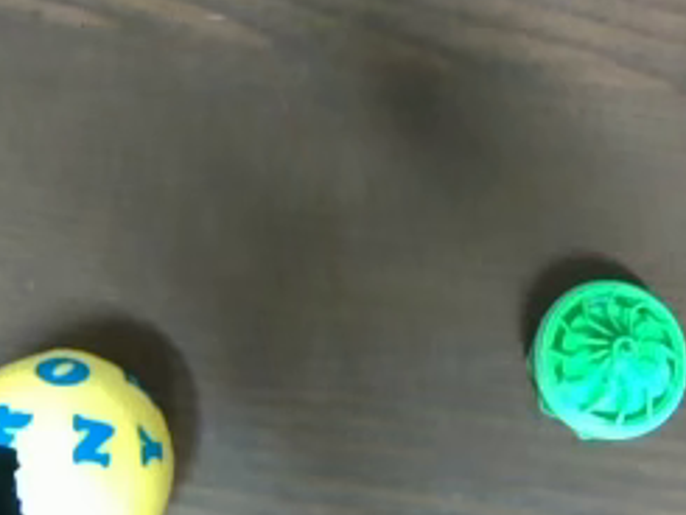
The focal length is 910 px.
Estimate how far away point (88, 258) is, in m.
0.314
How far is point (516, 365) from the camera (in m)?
0.321
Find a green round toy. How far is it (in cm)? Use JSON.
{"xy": [609, 351], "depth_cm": 29.7}
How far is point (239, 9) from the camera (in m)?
0.356
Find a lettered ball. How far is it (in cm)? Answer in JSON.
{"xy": [60, 407], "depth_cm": 24.0}
